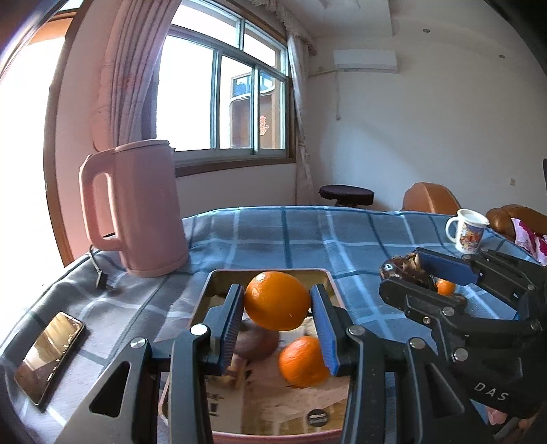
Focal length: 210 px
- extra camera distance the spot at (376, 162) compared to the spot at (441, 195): 1.11 m
